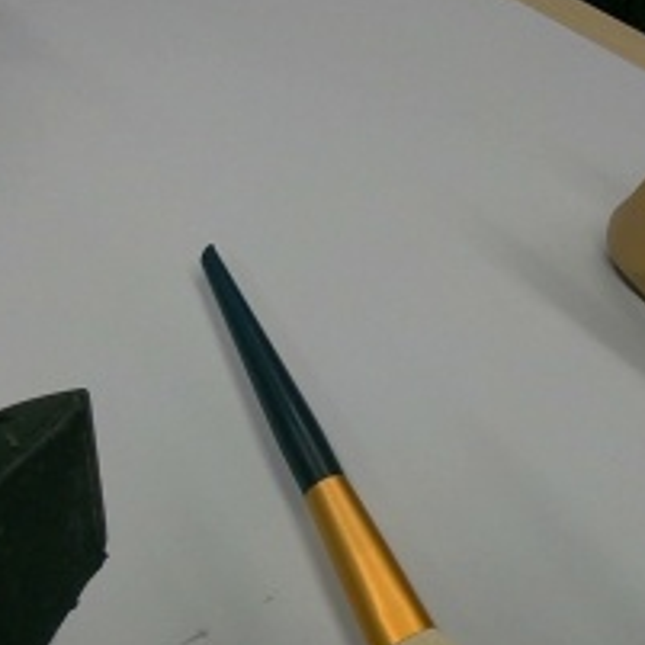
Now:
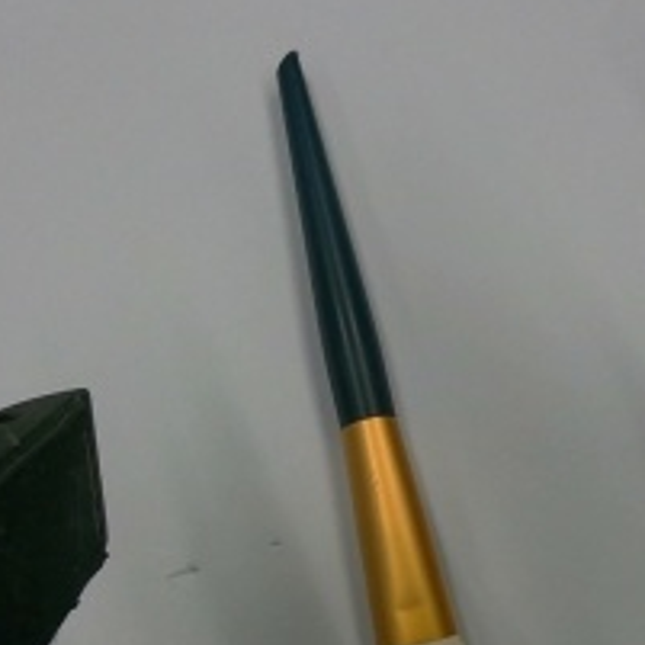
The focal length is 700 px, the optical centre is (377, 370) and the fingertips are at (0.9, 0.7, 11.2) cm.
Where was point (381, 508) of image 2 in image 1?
[350, 543]
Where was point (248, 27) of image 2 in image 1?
[170, 234]
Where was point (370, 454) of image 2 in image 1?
[331, 504]
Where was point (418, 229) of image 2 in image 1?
[330, 349]
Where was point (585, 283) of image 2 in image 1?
[466, 367]
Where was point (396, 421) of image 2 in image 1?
[346, 479]
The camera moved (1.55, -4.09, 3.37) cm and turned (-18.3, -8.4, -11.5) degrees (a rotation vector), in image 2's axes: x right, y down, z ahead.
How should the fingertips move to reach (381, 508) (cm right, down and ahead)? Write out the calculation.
Same point in image 1: (350, 543)
Lens distortion: small
With the camera's turn undone = (350, 543) rotated by (18.3, 8.4, 11.5) degrees = (441, 319)
Shift in y = 319 - 508 = -189 px
Pixels from centre = 319 - 370 = -51 px
Depth = (focal length × move down - pixels from centre × move ahead) / shift = (700 × (-4.09) - (-51) × 3.37) / (-189) = (-2863 - (-171.87)) / (-189) = -2691.13 / (-189) = 14.2 cm
Right of the camera = (x - centre x) × depth / focal length = (381 - 377) × 14.2 / 700 = 0.1 cm
Down from the camera = (y - centre y) × depth / focal length = (508 - 370) × 14.2 / 700 = 2.8 cm
Offset = (right, down, depth) - fingertips = (0.1, 2.8, 14.2) - (0.9, 0.7, 11.2) = (-0.8, 2.1, 3.0) cm
Is that point where the fingertips would close? no
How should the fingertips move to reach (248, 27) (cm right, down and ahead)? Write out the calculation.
Same point in image 1: (170, 234)
Lens distortion: small
With the camera's turn undone = (170, 234) rotated by (18.3, 8.4, 11.5) degrees = (316, -47)
Shift in y = -47 - 27 = -74 px
Pixels from centre = -47 - 370 = -417 px
Depth = (focal length × move down - pixels from centre × move ahead) / shift = (700 × (-4.09) - (-417) × 3.37) / (-74) = (-2863 - (-1405.29)) / (-74) = -1457.71 / (-74) = 19.7 cm
Right of the camera = (x - centre x) × depth / focal length = (248 - 377) × 19.7 / 700 = -3.6 cm
Down from the camera = (y - centre y) × depth / focal length = (27 - 370) × 19.7 / 700 = -9.7 cm
Offset = (right, down, depth) - fingertips = (-3.6, -9.7, 19.7) - (0.9, 0.7, 11.2) = (-4.5, -10.4, 8.5) cm
Is that point where the fingertips would close? no
